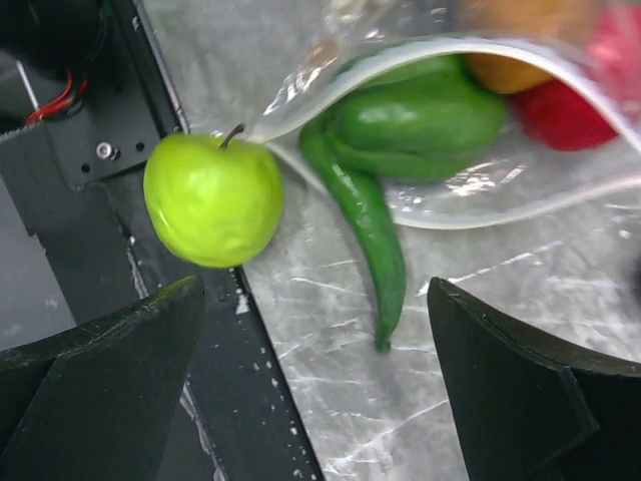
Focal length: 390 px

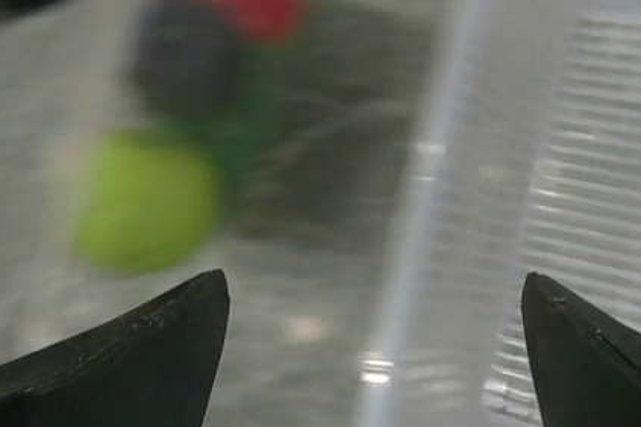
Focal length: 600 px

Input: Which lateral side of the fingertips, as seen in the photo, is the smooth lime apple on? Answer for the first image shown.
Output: left
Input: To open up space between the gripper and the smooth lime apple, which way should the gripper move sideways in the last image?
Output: right
